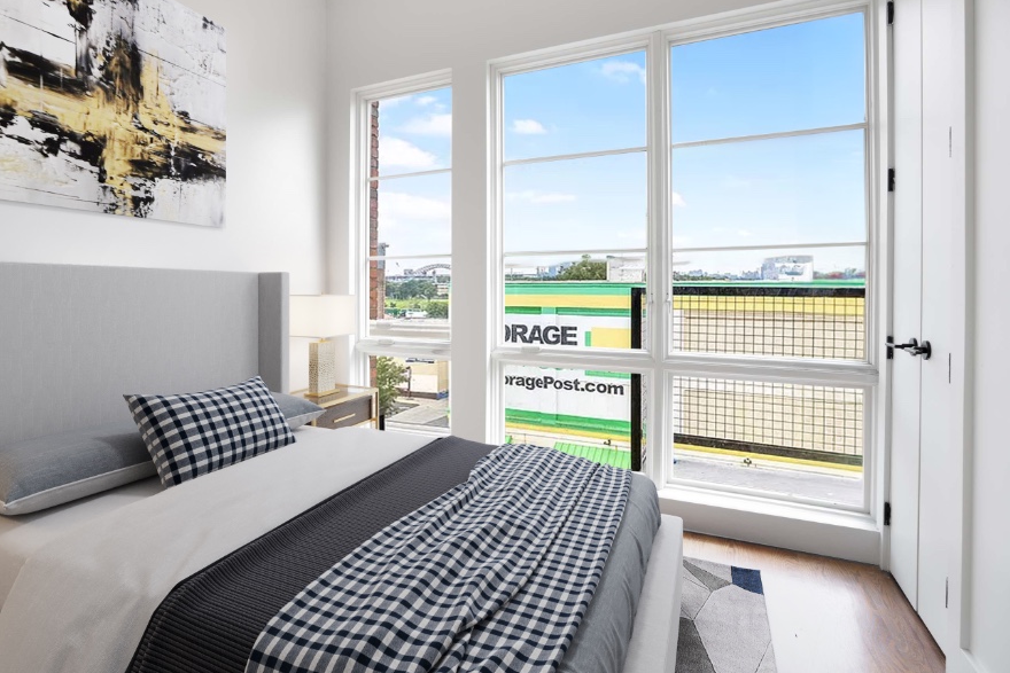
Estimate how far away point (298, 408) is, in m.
2.568
